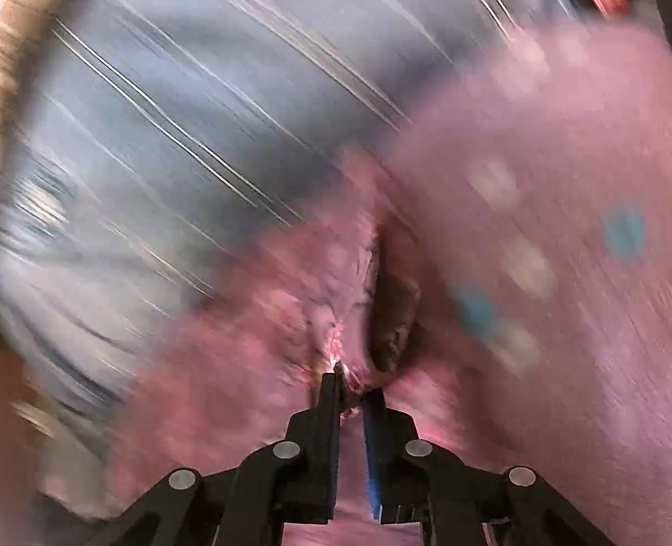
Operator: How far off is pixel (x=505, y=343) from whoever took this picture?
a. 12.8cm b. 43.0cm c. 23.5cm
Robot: a
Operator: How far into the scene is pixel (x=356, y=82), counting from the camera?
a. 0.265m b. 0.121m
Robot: a
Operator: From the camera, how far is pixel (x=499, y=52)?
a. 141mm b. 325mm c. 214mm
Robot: c
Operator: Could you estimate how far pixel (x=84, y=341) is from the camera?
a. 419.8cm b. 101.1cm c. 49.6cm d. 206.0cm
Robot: c
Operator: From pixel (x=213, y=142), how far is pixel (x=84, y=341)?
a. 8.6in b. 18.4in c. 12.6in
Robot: b
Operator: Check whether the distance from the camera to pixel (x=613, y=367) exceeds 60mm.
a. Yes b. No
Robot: a
